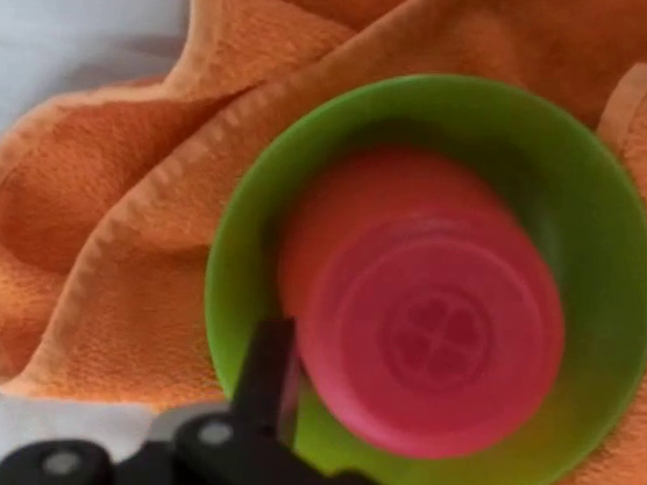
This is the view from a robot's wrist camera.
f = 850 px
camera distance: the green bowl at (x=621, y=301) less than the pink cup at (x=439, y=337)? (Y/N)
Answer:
N
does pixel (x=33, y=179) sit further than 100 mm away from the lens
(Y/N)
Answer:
Y
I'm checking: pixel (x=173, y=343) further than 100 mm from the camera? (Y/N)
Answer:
Y
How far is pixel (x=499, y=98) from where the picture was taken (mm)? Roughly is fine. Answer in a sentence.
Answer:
Relative to the camera, pixel (x=499, y=98) sits at a depth of 228 mm.
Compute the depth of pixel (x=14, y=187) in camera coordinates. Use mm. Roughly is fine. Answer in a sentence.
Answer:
In this image, the depth of pixel (x=14, y=187) is roughly 240 mm.
